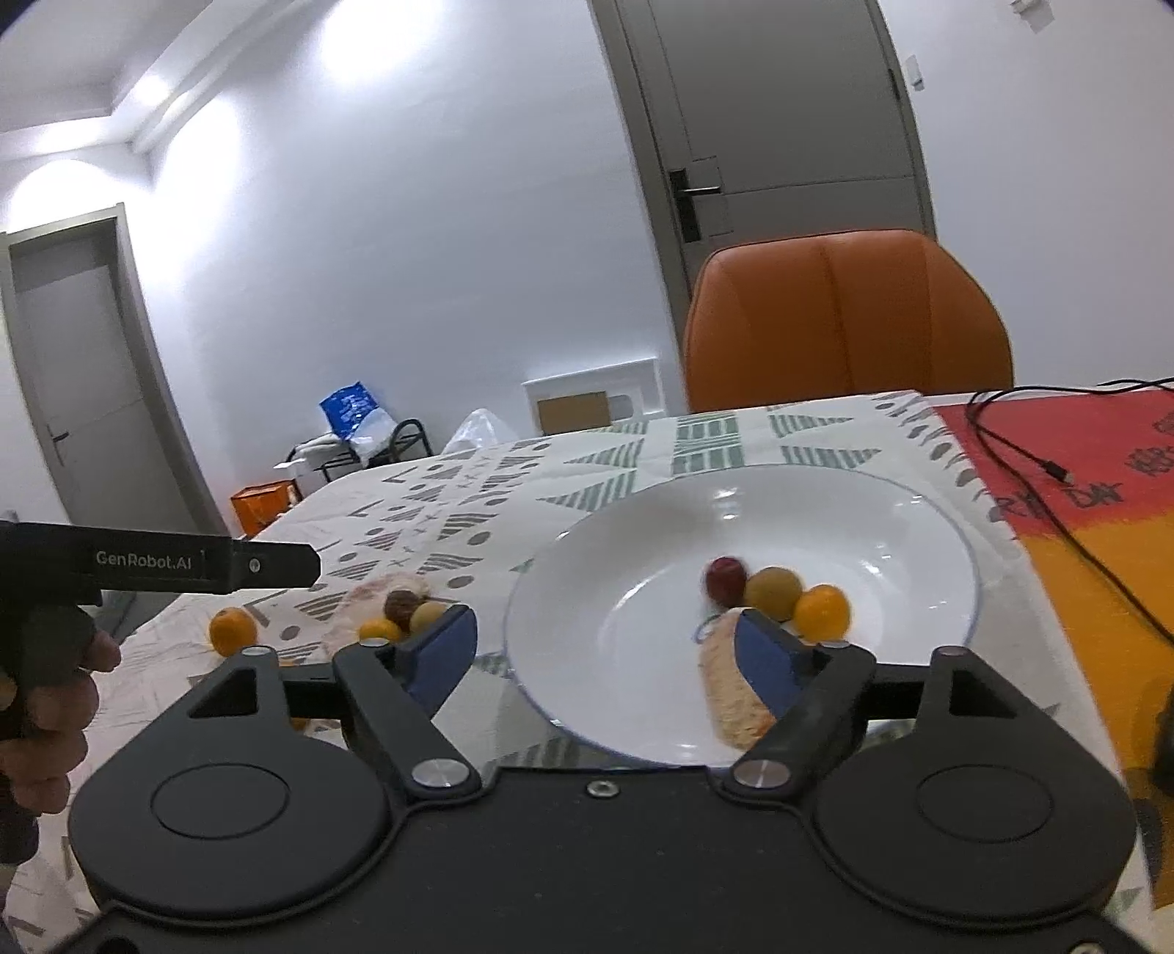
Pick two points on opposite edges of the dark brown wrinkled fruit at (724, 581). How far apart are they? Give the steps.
Physical span ~ 2.4 cm
Endpoints: (720, 605), (729, 556)
Apparent span = sqrt((729 - 720)**2 + (605 - 556)**2) = 50 px
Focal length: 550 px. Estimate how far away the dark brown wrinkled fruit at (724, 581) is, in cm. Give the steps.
Distance from the camera = focal length * physical span / apparent span = 550 * 2.4 / 50 = 26.4 cm
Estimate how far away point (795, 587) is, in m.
0.229
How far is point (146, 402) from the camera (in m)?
2.082
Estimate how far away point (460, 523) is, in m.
0.417
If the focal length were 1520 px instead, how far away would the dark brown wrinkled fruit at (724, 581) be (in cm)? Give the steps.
Distance from the camera = focal length * physical span / apparent span = 1520 * 2.4 / 50 = 73.0 cm
